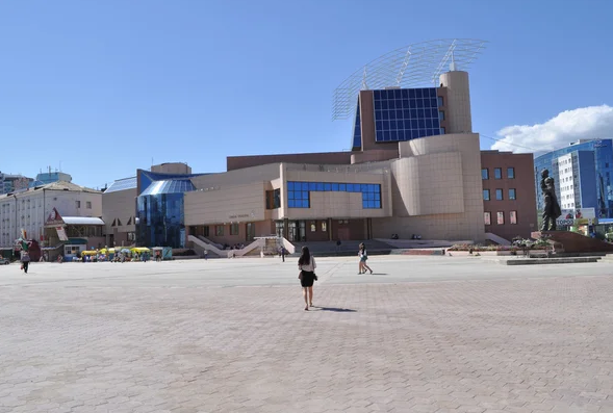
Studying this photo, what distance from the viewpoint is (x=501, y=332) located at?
28.7 feet

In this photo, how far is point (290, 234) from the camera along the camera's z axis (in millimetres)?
65383

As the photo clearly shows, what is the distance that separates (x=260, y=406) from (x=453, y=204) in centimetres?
6043

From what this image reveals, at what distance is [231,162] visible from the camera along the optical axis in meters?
79.8

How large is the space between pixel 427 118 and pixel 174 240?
1691 inches

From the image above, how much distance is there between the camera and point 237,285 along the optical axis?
19.5 meters

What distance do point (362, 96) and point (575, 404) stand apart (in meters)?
76.3

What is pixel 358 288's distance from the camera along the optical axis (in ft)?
56.7

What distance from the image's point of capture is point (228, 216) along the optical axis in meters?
66.8

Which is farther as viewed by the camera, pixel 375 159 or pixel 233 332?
pixel 375 159

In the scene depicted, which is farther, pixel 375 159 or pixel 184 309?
pixel 375 159

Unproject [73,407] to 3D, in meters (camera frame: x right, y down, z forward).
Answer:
(-2.44, 2.10, 5.26)

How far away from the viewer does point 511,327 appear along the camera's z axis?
923 cm

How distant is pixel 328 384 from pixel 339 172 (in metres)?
60.8

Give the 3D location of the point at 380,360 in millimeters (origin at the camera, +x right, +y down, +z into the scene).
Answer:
(1036, 2160, 7024)

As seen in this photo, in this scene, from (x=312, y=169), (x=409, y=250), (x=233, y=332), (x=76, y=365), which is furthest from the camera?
(x=312, y=169)

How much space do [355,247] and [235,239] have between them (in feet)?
59.6

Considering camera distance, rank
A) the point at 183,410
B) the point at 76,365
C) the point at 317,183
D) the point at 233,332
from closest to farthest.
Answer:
1. the point at 183,410
2. the point at 76,365
3. the point at 233,332
4. the point at 317,183

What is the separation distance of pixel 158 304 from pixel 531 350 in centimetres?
991

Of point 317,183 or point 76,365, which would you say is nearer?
point 76,365

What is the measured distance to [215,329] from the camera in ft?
31.8

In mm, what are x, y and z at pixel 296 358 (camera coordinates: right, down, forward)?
(-150, 2191, 7229)

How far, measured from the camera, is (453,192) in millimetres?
62658
